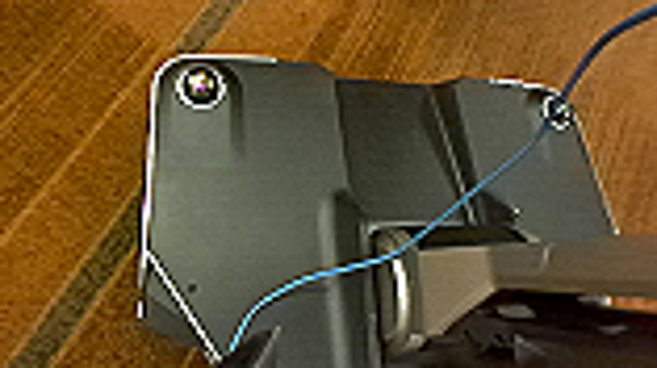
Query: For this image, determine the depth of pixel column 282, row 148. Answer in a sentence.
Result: Judging by eye, pixel column 282, row 148 is 46.5 centimetres from the camera.
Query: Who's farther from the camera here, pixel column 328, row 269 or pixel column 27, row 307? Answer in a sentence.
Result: In terms of distance to the camera, between pixel column 328, row 269 and pixel column 27, row 307 the larger belongs to pixel column 27, row 307.
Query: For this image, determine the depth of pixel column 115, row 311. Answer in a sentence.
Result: Seen from the camera, pixel column 115, row 311 lies at a depth of 61.7 centimetres.
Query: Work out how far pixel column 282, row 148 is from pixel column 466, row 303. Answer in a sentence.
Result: The Euclidean distance from pixel column 282, row 148 to pixel column 466, row 303 measures 27.0 centimetres.
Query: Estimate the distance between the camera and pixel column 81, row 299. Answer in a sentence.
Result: The range from the camera to pixel column 81, row 299 is 65.5 centimetres.
